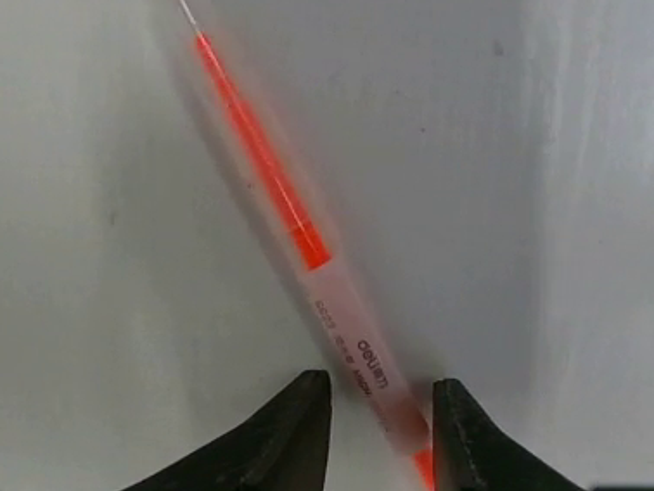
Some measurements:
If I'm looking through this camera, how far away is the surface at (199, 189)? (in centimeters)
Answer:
13.7 centimetres
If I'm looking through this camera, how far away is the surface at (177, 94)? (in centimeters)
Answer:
13.1 centimetres
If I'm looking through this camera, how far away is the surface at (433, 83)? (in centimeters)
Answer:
12.8 centimetres
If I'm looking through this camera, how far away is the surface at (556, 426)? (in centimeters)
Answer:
15.1 centimetres
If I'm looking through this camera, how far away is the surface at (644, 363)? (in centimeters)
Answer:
14.5 centimetres
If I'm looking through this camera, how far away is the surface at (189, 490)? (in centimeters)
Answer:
8.2 centimetres
